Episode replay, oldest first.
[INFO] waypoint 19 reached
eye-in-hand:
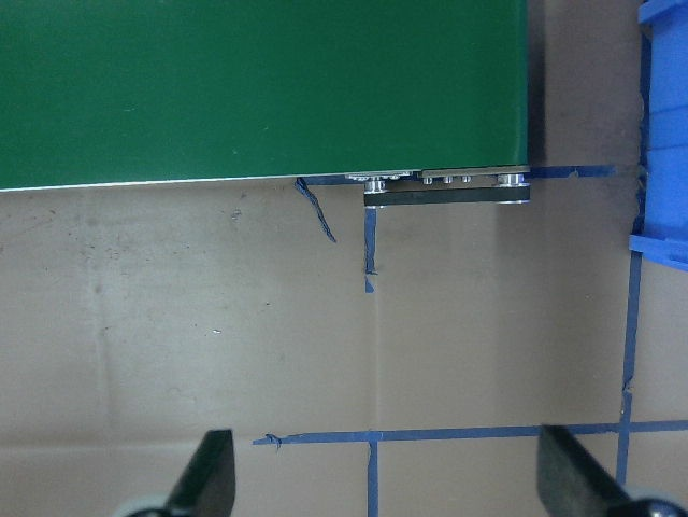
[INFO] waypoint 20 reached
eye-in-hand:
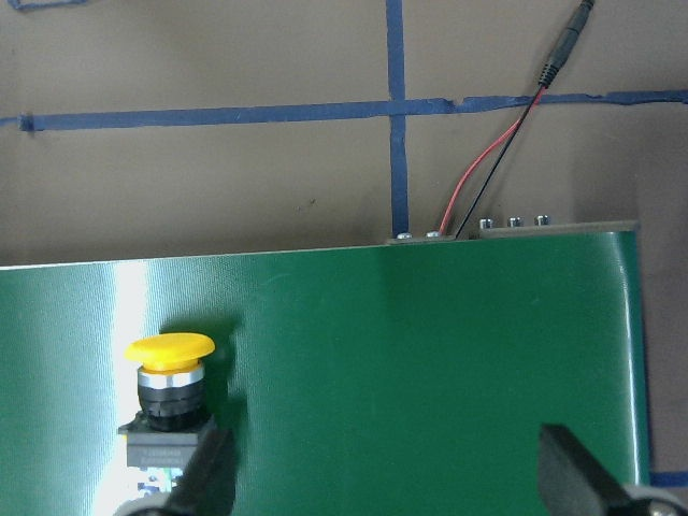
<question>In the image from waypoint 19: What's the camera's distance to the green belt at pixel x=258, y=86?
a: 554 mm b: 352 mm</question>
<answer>b</answer>
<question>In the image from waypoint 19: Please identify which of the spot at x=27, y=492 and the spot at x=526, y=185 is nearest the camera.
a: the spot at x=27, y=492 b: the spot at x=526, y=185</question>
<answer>b</answer>
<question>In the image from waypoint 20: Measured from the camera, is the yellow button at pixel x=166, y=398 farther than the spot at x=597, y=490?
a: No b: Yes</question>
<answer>b</answer>
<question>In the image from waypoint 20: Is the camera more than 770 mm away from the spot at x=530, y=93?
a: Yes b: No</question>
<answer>b</answer>
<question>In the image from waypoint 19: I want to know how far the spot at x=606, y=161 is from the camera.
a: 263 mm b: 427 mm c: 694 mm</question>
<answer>b</answer>
